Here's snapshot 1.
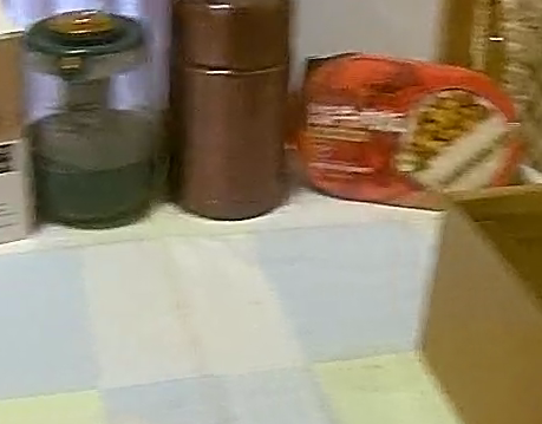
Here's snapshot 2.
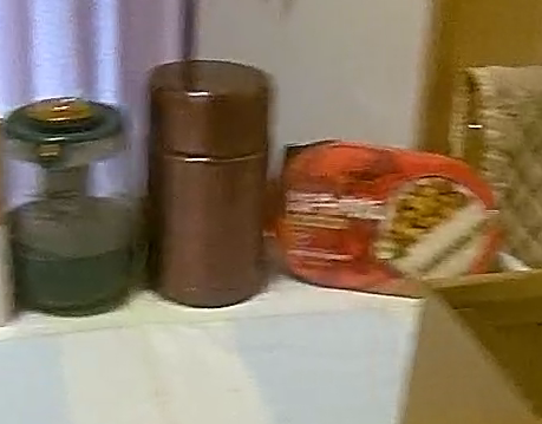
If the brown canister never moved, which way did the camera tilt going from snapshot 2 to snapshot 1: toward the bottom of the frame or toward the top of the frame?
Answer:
toward the bottom of the frame
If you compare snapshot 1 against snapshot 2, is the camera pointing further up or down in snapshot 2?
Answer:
up
